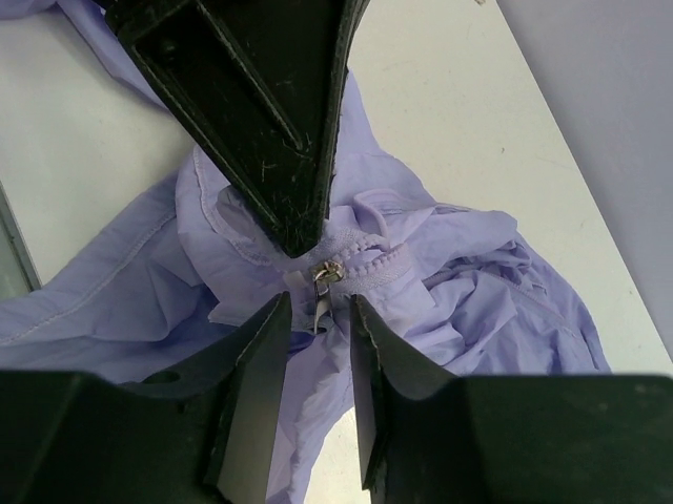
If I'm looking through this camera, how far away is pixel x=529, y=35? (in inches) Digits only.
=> 25.2
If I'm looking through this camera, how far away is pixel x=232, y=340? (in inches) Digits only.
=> 3.9
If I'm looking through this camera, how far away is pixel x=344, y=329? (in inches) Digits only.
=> 6.3
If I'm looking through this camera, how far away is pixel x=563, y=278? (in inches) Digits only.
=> 19.9
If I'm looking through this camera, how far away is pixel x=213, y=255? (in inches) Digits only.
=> 9.7
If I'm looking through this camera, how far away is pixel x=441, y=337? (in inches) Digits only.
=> 13.3
